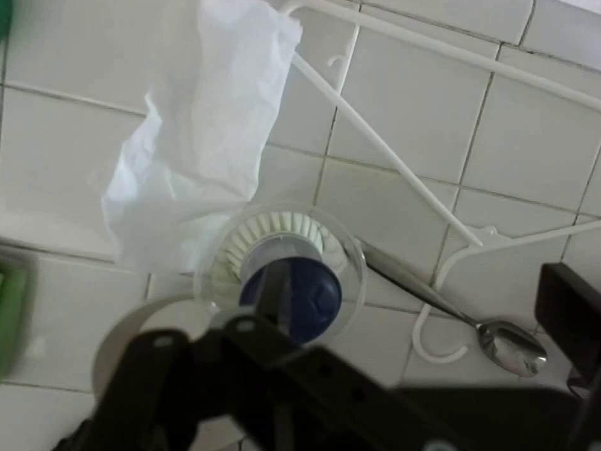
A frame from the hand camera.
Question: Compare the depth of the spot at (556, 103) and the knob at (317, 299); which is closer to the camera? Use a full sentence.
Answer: Between the spot at (556, 103) and the knob at (317, 299), the one that comes first in depth is the knob at (317, 299).

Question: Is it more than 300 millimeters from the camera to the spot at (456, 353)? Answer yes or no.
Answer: yes

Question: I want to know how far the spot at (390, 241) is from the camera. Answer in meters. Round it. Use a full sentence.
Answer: The camera sees the spot at (390, 241) at a depth of 0.37 meters.

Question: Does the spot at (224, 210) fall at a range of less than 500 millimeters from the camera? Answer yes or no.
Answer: yes

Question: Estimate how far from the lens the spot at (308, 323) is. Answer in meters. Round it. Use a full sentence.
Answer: Along the camera's viewing axis, the spot at (308, 323) is 0.25 meters out.

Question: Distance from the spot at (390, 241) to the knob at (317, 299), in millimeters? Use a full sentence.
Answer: The straight-line distance between the knob at (317, 299) and the spot at (390, 241) is 138 millimeters.

